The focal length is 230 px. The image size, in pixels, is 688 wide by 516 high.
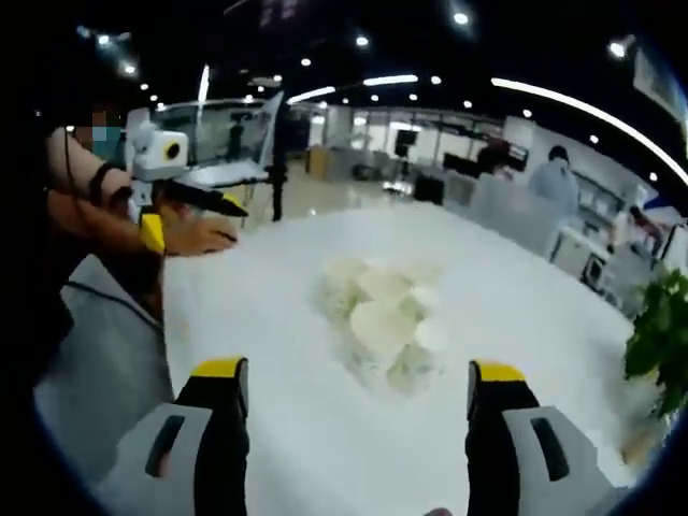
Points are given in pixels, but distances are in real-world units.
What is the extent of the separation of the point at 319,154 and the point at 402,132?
1.907 metres

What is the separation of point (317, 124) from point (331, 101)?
72.1 centimetres

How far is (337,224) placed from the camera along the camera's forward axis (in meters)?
0.716

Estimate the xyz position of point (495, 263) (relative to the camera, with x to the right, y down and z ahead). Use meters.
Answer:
(0.442, 0.009, 0.631)

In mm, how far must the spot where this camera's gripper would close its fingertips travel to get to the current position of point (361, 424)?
152

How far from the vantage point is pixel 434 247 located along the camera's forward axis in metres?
0.663

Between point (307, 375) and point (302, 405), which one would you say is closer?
point (302, 405)

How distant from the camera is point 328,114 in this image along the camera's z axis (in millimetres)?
4914

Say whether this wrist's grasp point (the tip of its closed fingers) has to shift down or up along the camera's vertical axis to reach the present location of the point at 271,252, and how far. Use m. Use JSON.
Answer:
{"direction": "up", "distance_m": 0.077}

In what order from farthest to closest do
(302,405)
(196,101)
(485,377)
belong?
1. (196,101)
2. (302,405)
3. (485,377)

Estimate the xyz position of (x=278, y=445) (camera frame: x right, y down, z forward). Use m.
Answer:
(-0.080, 0.192, 0.170)

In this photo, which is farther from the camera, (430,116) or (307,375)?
(430,116)

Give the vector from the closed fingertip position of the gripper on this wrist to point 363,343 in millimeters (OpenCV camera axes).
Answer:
(-3, 31, 101)

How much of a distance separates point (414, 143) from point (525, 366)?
466.6 centimetres

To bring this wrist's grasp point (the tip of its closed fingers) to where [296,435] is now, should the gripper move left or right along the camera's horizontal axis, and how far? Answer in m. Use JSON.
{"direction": "left", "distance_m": 0.075}

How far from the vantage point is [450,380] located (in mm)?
272

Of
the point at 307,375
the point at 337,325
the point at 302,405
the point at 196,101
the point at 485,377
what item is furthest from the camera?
the point at 196,101

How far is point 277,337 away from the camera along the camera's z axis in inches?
12.02

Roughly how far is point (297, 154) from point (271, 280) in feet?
19.129

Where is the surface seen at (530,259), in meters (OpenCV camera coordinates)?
(0.714, -0.007, 0.737)

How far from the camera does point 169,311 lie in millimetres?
290

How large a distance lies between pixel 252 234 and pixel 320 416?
1.657ft

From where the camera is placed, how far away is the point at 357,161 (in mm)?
5246

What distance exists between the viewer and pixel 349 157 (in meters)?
5.183

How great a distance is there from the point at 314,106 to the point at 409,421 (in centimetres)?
629.1

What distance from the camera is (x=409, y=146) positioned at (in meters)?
4.174

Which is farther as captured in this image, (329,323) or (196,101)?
(196,101)
